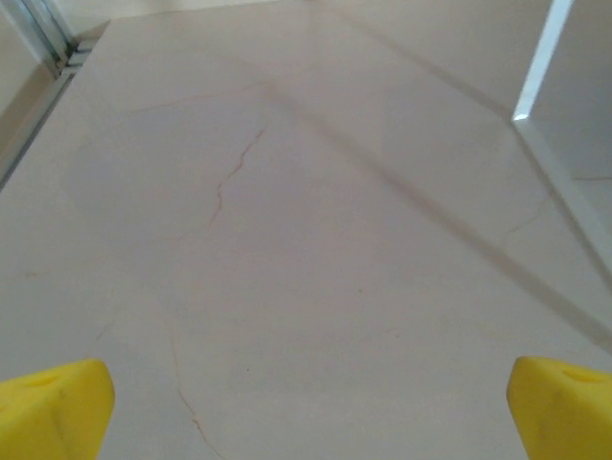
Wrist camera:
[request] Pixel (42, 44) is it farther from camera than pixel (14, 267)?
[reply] yes
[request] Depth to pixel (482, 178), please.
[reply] approx. 26.2 cm
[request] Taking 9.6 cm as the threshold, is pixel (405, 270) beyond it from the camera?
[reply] yes
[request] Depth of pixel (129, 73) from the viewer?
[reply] approx. 38.9 cm
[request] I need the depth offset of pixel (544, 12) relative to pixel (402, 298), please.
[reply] approx. 15.5 cm
